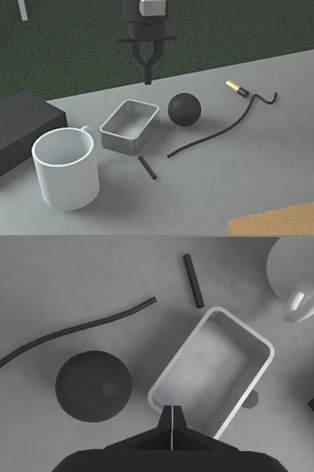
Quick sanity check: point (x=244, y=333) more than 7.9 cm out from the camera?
yes
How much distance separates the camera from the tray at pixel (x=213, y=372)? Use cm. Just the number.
20.1
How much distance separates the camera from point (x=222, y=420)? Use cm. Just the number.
17.1
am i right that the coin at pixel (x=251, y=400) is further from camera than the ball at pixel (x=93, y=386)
yes
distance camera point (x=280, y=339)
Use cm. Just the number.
20.7
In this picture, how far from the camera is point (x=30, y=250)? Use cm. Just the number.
22.0
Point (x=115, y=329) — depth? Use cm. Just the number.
21.0
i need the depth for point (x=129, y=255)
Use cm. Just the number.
21.8
